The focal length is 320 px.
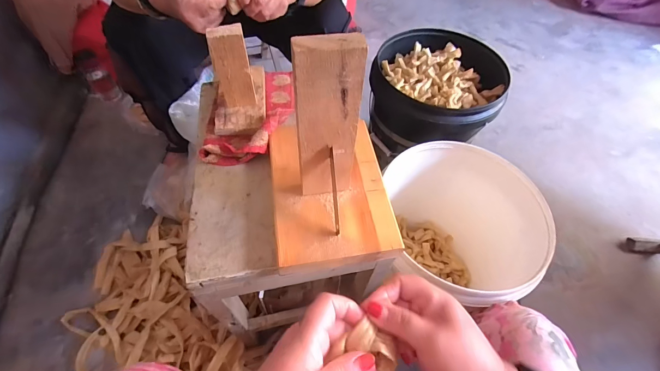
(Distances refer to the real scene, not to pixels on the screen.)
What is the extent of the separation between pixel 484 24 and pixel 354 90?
58.24 inches

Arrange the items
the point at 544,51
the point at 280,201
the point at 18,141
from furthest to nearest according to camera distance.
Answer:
1. the point at 544,51
2. the point at 18,141
3. the point at 280,201

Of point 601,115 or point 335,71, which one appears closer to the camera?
point 335,71

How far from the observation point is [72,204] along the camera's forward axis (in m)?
0.930

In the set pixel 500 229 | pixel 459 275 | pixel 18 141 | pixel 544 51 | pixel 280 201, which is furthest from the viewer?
pixel 544 51

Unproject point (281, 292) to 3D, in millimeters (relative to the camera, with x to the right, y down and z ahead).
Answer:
(-112, 247, 747)

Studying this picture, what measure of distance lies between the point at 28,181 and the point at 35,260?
25.3 cm

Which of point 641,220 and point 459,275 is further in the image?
point 641,220

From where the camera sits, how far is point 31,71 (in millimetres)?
1002

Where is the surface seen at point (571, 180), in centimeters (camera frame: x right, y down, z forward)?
(81.0, -1.6, 108.9)

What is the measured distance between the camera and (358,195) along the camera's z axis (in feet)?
1.307

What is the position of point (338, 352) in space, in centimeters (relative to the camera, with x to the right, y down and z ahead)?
(0.7, 14.0, 27.3)

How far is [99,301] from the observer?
78.2 cm

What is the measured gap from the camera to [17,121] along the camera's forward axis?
0.930m

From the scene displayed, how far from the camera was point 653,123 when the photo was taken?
122.0 cm

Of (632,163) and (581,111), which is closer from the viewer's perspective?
(632,163)

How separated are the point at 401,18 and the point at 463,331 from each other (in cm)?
160.6

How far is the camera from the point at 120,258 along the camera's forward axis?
83.8 centimetres

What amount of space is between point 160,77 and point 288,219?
552 mm

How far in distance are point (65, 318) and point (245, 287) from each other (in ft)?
2.158

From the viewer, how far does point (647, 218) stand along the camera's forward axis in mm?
961

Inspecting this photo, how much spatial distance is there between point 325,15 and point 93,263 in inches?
33.43

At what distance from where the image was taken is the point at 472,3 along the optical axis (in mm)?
1655
